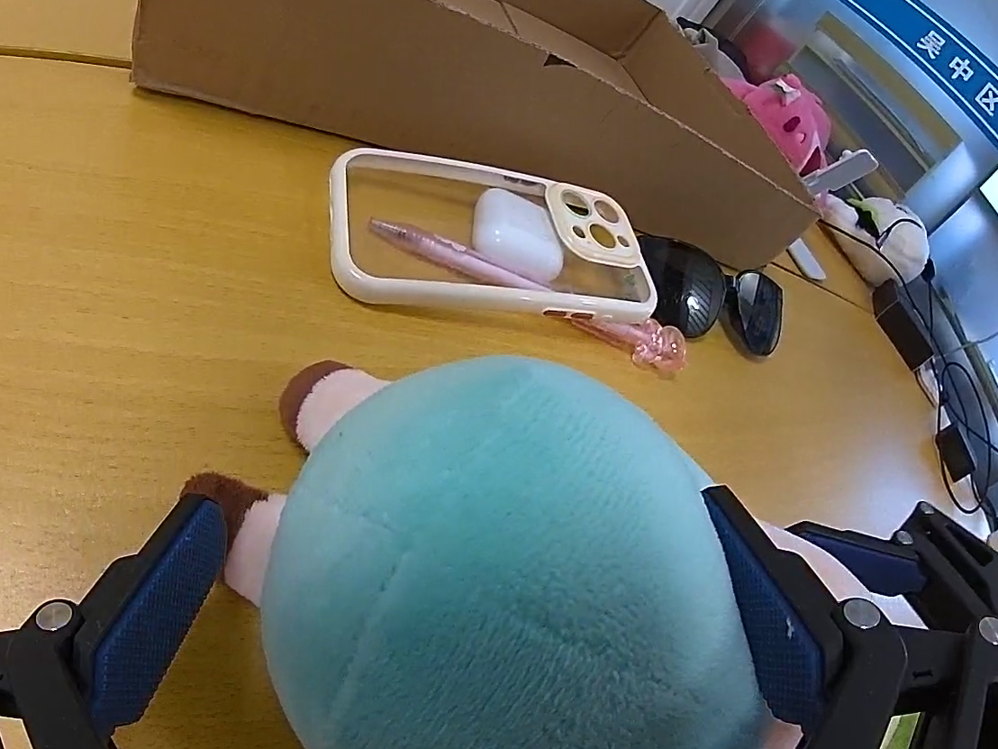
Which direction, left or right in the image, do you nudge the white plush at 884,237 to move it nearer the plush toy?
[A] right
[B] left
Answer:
B
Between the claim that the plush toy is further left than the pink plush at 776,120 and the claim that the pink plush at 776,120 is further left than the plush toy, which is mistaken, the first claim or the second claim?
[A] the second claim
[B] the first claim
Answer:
A
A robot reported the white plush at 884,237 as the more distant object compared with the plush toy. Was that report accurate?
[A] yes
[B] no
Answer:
A
